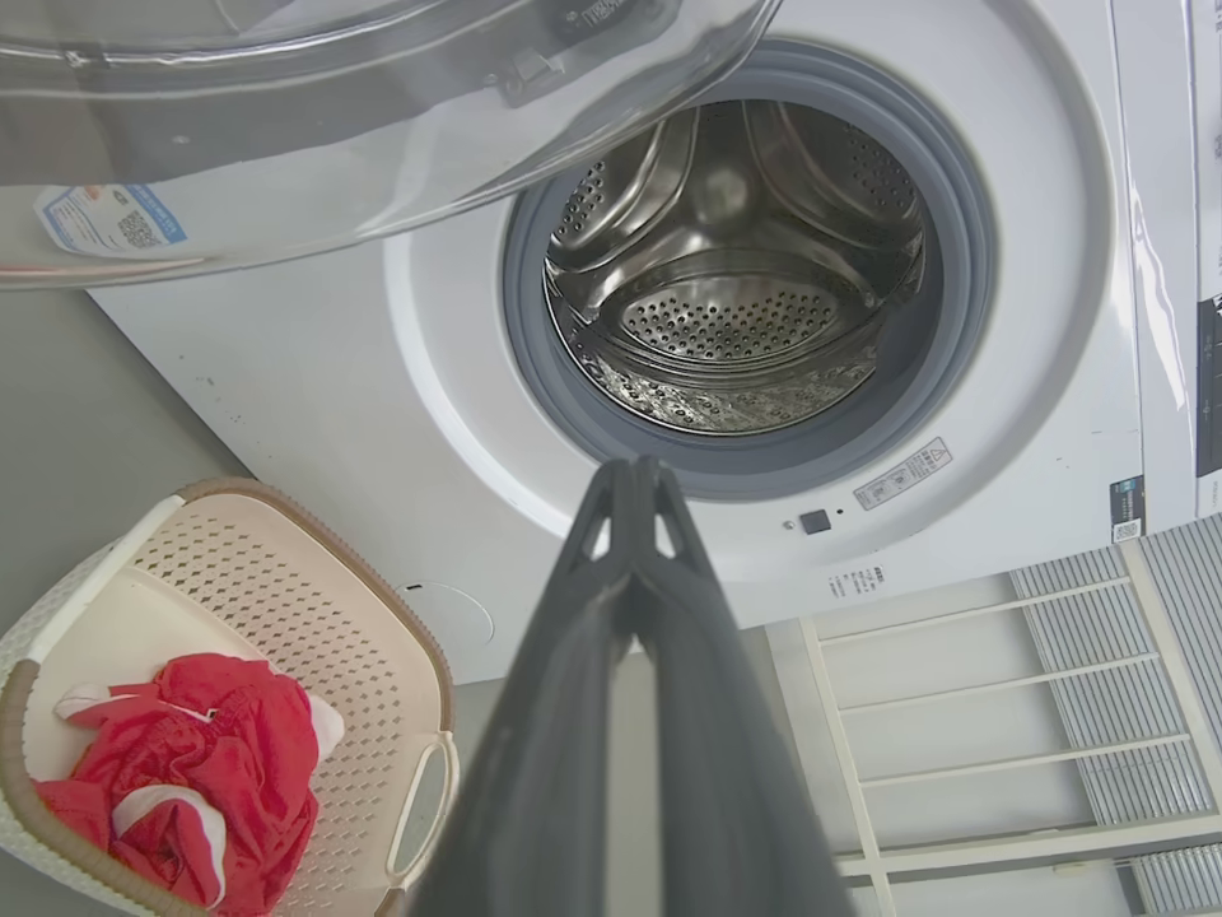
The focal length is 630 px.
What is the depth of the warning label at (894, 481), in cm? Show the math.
Real size ≈ 8.1 cm
Opposite edges: (861, 503), (946, 447)
Size in the image = √((946 − 861)² + (503 − 447)²) = 102 px
Distance from the camera = focal length × real size ÷ size in the image = 630 × 8.1 ÷ 102 = 50.0 cm
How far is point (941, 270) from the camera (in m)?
0.423
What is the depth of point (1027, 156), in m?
0.375
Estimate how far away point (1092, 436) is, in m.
0.459
